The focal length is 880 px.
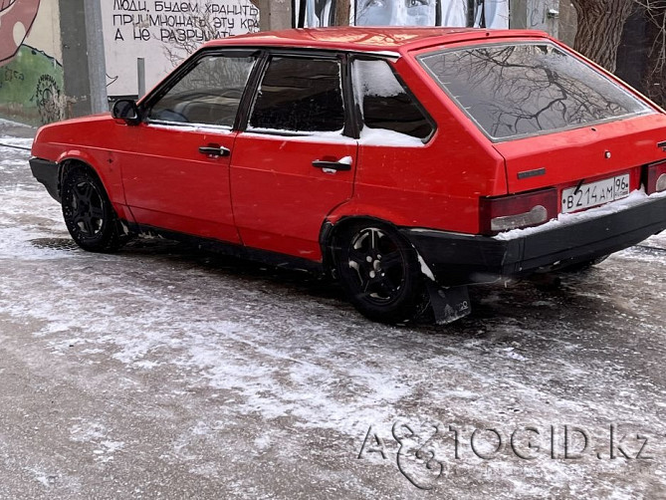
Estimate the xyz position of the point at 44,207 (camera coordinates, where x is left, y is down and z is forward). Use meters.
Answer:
(2.80, -0.41, 8.56)

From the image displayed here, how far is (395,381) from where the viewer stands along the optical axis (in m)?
4.15

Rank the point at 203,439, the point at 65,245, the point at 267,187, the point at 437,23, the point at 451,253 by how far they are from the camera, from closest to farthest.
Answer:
the point at 203,439, the point at 451,253, the point at 267,187, the point at 65,245, the point at 437,23

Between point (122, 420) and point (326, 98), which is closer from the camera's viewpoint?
point (122, 420)

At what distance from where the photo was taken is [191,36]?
1662cm

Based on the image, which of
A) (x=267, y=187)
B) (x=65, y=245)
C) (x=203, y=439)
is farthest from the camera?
(x=65, y=245)

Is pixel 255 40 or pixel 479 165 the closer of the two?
pixel 479 165

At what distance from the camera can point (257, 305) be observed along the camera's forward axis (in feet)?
17.6

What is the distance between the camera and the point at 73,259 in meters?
6.51

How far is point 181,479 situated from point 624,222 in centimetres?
274

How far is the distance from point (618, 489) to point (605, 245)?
1.81 meters

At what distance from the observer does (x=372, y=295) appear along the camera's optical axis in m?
4.95

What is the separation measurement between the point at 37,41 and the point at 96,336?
484 inches

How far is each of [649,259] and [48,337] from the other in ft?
13.9

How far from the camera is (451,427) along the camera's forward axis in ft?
12.0

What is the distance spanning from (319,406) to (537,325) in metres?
1.64

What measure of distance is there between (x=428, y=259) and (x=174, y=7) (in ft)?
43.0

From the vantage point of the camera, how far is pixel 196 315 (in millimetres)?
5175

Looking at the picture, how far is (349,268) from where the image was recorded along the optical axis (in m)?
4.97

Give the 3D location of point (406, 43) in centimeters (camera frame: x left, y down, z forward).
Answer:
(-40, -112, 480)

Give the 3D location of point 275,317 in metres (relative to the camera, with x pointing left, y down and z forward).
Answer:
(0.34, 0.39, 5.14)

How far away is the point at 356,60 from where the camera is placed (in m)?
4.89
